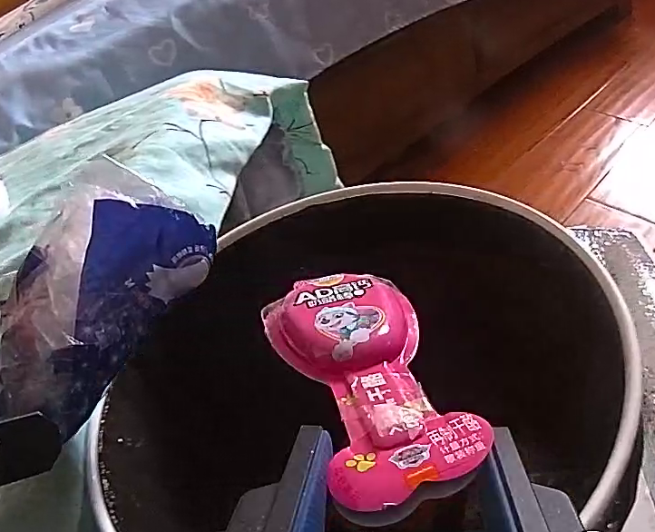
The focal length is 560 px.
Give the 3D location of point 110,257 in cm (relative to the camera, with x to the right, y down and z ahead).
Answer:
(-6.5, -0.3, 15.9)

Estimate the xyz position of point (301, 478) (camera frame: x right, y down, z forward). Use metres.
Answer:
(-0.005, 0.038, 0.097)

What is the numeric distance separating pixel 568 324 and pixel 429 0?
851 millimetres

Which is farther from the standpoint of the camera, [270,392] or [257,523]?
[270,392]

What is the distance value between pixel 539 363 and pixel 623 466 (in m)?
0.109

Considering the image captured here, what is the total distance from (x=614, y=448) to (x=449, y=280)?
0.137 meters

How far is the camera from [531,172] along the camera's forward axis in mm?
972

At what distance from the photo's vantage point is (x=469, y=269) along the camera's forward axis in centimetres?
25.1

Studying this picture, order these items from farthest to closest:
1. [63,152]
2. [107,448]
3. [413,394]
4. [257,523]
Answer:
[63,152]
[107,448]
[413,394]
[257,523]

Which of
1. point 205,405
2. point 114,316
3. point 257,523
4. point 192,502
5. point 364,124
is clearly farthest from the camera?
point 364,124

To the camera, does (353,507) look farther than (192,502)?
No

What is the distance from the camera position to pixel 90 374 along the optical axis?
155 millimetres

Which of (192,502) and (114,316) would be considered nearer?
(114,316)

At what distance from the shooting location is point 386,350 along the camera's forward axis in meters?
0.144

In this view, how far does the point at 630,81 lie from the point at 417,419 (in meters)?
1.306

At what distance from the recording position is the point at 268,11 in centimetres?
73.2

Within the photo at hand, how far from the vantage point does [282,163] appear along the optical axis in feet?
1.727

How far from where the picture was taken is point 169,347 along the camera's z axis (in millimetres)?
238

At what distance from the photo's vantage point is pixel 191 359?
246 millimetres

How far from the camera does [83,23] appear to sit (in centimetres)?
65.3

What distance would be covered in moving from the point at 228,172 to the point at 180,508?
228mm

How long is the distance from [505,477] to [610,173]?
97.0 centimetres

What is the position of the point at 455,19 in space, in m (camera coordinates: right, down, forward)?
(0.231, -0.472, 0.971)
